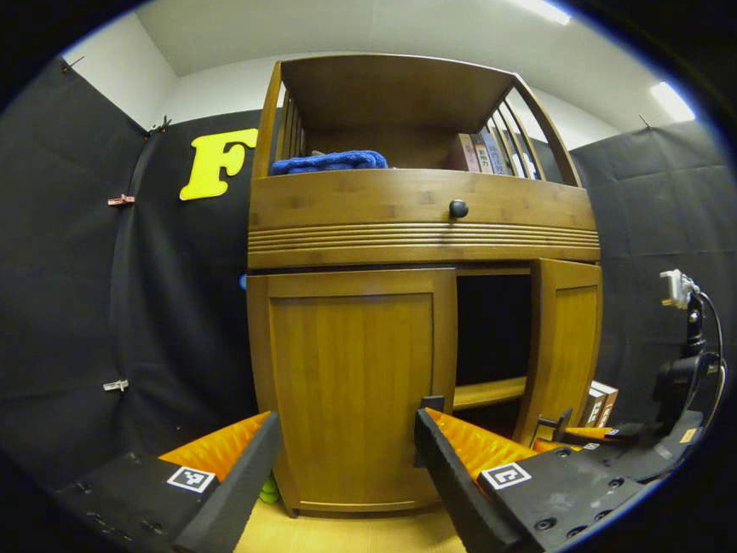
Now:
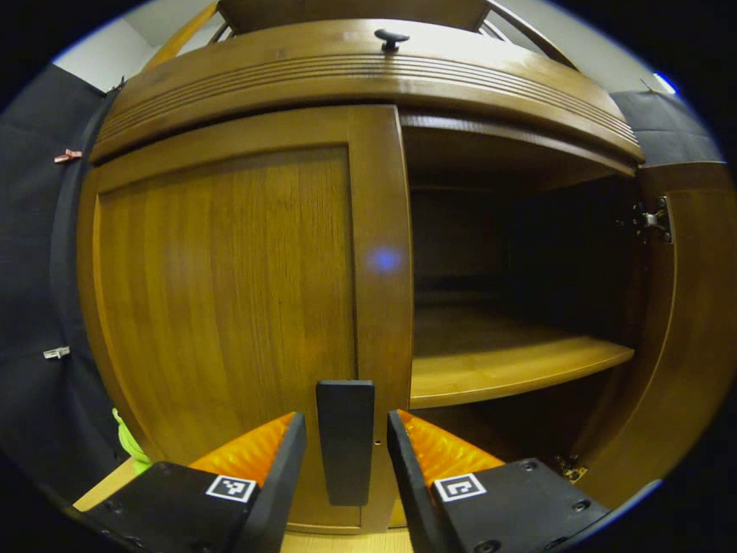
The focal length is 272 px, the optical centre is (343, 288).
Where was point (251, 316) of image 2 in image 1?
[384, 374]
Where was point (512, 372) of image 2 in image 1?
[502, 394]
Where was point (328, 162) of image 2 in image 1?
[423, 302]
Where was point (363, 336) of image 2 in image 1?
[435, 380]
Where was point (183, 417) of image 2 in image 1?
[325, 431]
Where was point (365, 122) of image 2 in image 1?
[441, 280]
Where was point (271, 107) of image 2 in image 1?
[392, 265]
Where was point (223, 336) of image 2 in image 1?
[367, 384]
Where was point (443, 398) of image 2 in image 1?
[468, 406]
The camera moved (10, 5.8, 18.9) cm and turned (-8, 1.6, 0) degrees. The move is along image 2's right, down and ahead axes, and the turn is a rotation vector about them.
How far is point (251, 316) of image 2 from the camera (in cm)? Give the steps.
Same point in image 1: (384, 374)
Lens distortion: too large to triangulate
Depth ≈ 16.1 cm
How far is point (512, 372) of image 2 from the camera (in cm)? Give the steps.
Same point in image 1: (502, 394)
Lens distortion: too large to triangulate
Depth ≈ 17.6 cm
